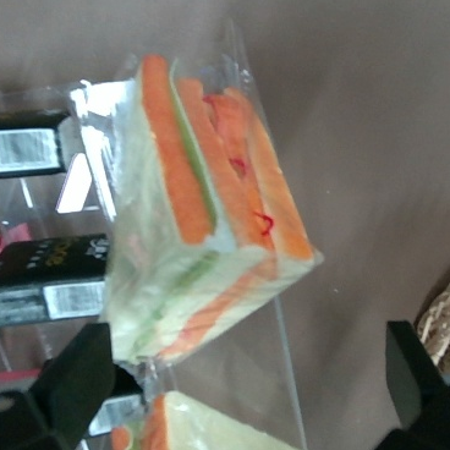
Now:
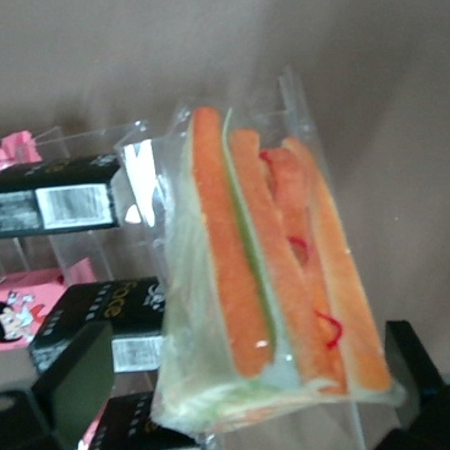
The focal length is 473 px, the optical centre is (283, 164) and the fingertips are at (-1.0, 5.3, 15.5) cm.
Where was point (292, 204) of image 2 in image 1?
[232, 135]
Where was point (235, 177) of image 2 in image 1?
[182, 109]
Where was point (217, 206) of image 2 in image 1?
[165, 128]
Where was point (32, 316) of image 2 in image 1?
out of view
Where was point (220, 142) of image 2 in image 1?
[168, 82]
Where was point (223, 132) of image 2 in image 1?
[170, 75]
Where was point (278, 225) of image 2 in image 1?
[219, 147]
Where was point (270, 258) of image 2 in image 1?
[213, 167]
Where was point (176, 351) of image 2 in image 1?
[124, 253]
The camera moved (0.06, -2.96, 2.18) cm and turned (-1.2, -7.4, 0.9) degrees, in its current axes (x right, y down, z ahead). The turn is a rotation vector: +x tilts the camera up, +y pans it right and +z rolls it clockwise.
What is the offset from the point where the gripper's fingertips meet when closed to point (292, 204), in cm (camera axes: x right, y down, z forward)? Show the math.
Same point in image 1: (232, 135)
Lens distortion: small
With the camera's turn undone = (232, 135) rotated by (1.2, 7.4, -0.9) degrees = (293, 126)
Disparity in y = 126 - 204 = -78 px
Pixels from centre = 126 - 164 = -38 px
Depth = (focal length * move down - pixels from centre * move ahead) / disparity = (473 * (-2.96) - (-38) * 2.18) / (-78) = (-1400.08 - (-82.84)) / (-78) = -1317.24 / (-78) = 16.9 cm
Right of the camera = (x - centre x) * depth / focal length = (292 - 283) * 16.9 / 473 = 0.3 cm
Down from the camera = (y - centre y) * depth / focal length = (204 - 164) * 16.9 / 473 = 1.4 cm
From the fingertips = (right, down, depth) - fingertips = (0.3, 1.4, 16.9) - (-1.0, 5.3, 15.5) = (1.3, -3.9, 1.4) cm
Between the fingers? no
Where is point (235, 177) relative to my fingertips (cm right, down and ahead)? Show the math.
Same point in image 1: (182, 109)
Lens distortion: small
With the camera's turn undone = (182, 109) rotated by (1.2, 7.4, -0.9) degrees = (243, 101)
Disparity in y = 101 - 177 = -76 px
Pixels from centre = 101 - 164 = -63 px
Depth = (focal length * move down - pixels from centre * move ahead) / disparity = (473 * (-2.96) - (-63) * 2.18) / (-76) = (-1400.08 - (-137.34)) / (-76) = -1262.74 / (-76) = 16.6 cm
Right of the camera = (x - centre x) * depth / focal length = (235 - 283) * 16.6 / 473 = -1.7 cm
Down from the camera = (y - centre y) * depth / focal length = (177 - 164) * 16.6 / 473 = 0.5 cm
From the fingertips = (right, down, depth) - fingertips = (-1.7, 0.5, 16.6) - (-1.0, 5.3, 15.5) = (-0.7, -4.8, 1.1) cm
Between the fingers? no
